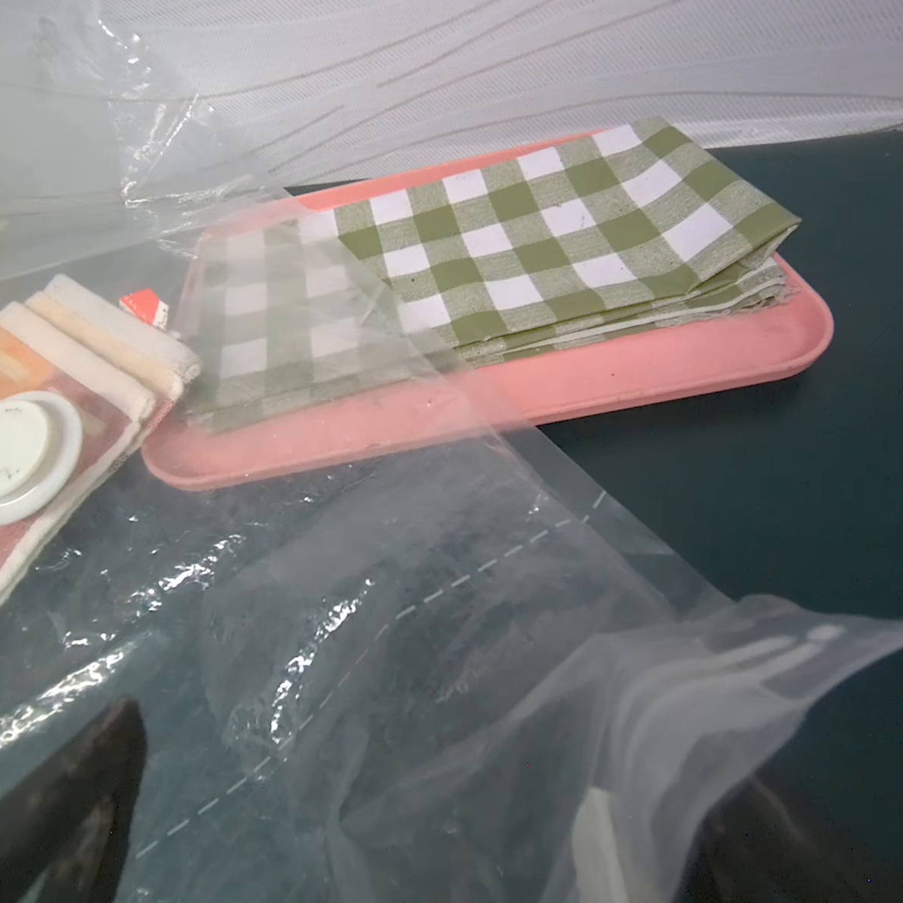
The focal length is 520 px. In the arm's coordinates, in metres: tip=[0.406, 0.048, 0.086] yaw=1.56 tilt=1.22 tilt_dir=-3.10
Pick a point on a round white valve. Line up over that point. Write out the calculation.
Round white valve: pixel (11, 454)
Going straight down, the gripper lands at: (416, 817)
Error right in the image ≈ -0.163 m
Error up in the image ≈ 0.115 m
Image right, in the arm's axes = (cos(yaw), sin(yaw)) = (cos(1.56), sin(1.56)) = (0.011, 1.000)
Image up, in the arm's axes = (-sin(yaw), cos(yaw)) = (-1.000, 0.011)
Move = error right × image right + error up × image up = -0.163 × (0.011, 1.000) + 0.115 × (-1.000, 0.011) = (-0.117, -0.162) m
Target = tip + move = (0.406, 0.048) + (-0.117, -0.162) = (0.289, -0.114) m
Length of the move = √((-0.117)² + (-0.162)²) = 0.200 m
Lined up before moving (within 0.02 m)? 0.200 ≥ 0.02, so no
